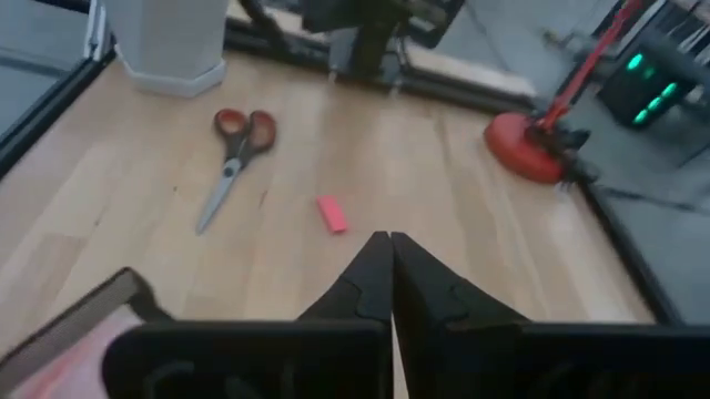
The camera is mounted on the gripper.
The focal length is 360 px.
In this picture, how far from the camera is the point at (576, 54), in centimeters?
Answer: I'd estimate 389.4 cm.
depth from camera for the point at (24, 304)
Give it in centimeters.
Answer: I'd say 26.8 cm.
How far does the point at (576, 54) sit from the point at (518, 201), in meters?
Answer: Around 4.320 m.
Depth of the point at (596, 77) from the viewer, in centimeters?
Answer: It's 358.5 cm away.
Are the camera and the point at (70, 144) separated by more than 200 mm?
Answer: Yes
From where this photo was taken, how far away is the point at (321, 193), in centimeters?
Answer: 42.2 cm from the camera.
